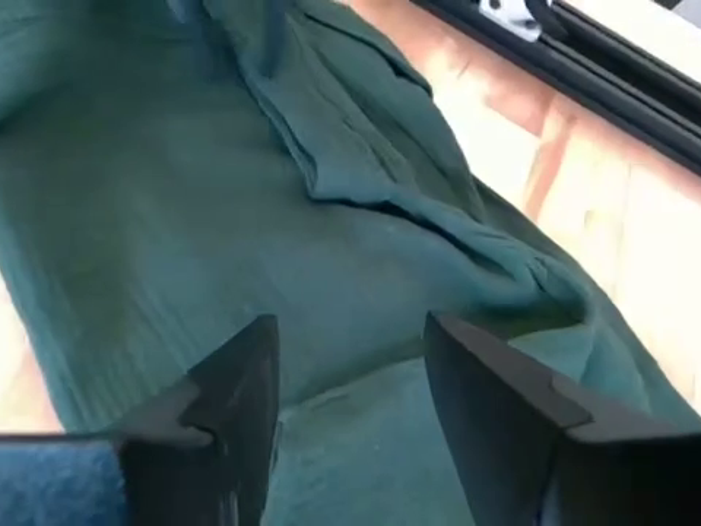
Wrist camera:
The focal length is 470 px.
Pick the farther one: the spot at (437, 148) or the spot at (230, 382).
The spot at (437, 148) is the farther one.
How far does the camera sit from the spot at (44, 256)? I need it in centimetres. Roughly is fine.
Estimated at 19 centimetres.
Let me know the depth of the spot at (554, 411). I need it in centimetres. Roughly is fine.
6 centimetres from the camera.
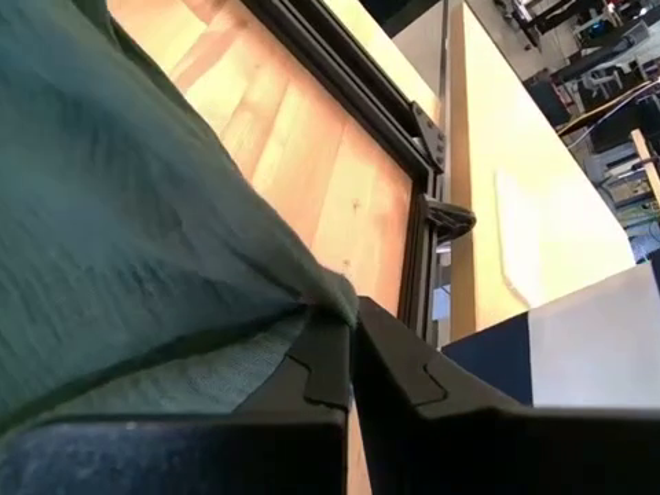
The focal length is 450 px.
Pick the farther one: the spot at (523, 26) or the spot at (498, 95).
The spot at (523, 26) is the farther one.
How far does the camera sit from the spot at (263, 72)? I need it in centimetres. Roughly is fine.
Estimated at 35 centimetres.
Let me know the depth of the spot at (579, 329). I need it in centimetres. Roughly is fine.
23 centimetres from the camera.
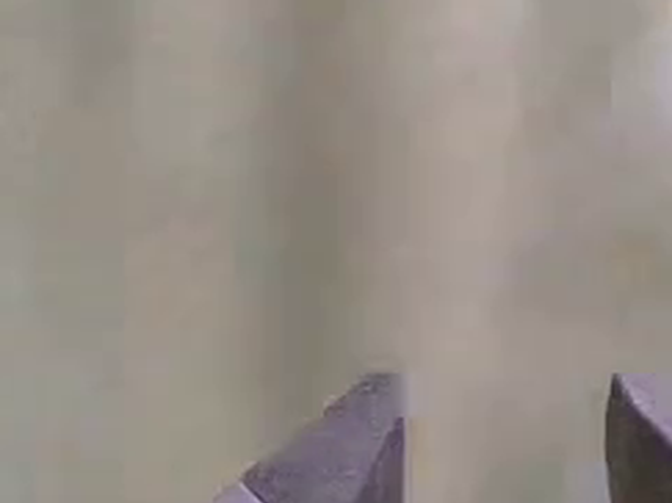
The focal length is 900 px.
How far does the camera sit from the spot at (662, 308)? I need it in centimetres. Roughly is fine.
Estimated at 17 centimetres.
Let me know the depth of the spot at (59, 120). I need it in centimetres. Roughly is fine.
17 centimetres from the camera.
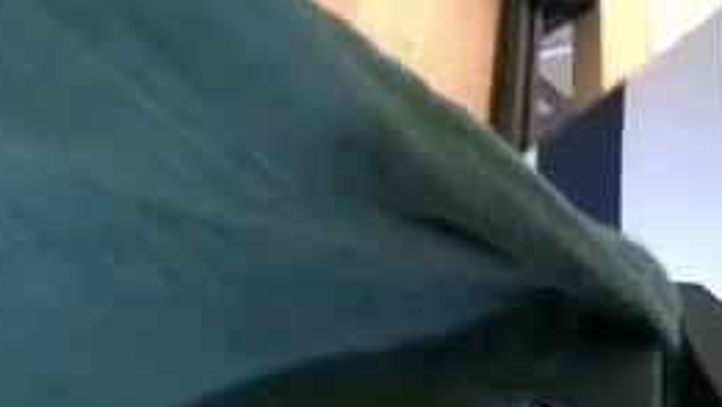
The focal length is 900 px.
How far does the camera sit from the spot at (634, 272)? I need it in centimetres. Roughly is fine.
Estimated at 9 centimetres.
Let me know the depth of the spot at (651, 297). I need it in centimetres. Roughly is fine.
9 centimetres from the camera.
